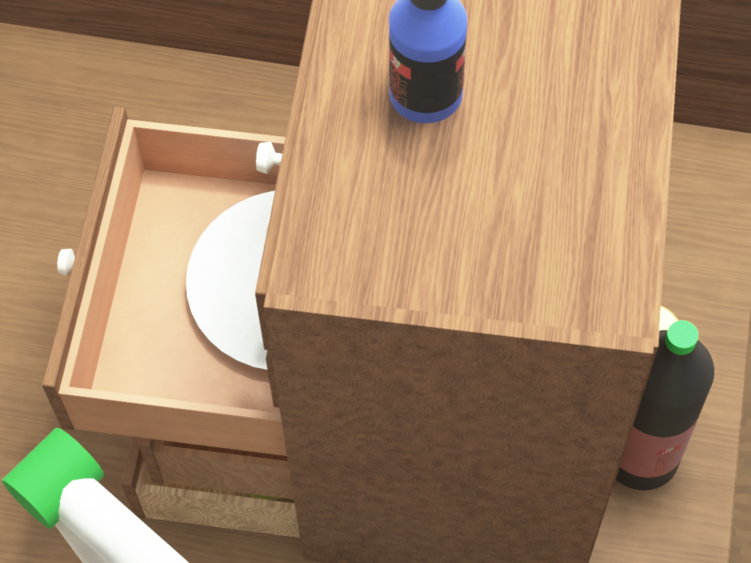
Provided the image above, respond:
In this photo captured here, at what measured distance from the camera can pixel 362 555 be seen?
70.10 inches

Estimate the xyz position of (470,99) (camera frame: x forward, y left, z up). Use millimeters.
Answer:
(1370, -79, 152)

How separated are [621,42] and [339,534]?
2.059 feet

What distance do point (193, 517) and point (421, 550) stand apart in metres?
0.26

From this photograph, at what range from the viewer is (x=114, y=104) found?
2.11 m

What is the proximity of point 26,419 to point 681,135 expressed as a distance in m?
0.88

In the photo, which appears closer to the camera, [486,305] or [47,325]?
[486,305]

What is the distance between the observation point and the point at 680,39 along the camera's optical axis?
1942 mm

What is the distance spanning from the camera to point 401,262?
1298mm

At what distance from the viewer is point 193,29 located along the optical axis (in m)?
2.11

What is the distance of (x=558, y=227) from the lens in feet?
4.30

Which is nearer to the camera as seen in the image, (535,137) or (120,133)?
(535,137)

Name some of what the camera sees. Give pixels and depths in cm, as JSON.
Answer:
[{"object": "bottle", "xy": [667, 408], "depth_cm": 165.6}]

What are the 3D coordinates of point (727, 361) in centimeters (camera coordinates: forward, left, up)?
(193.2, -41.3, -9.4)

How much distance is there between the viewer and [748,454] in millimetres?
2539

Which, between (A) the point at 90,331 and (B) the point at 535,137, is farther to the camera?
(A) the point at 90,331

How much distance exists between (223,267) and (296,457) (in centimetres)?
24.5

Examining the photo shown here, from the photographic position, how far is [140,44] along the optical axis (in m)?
2.16
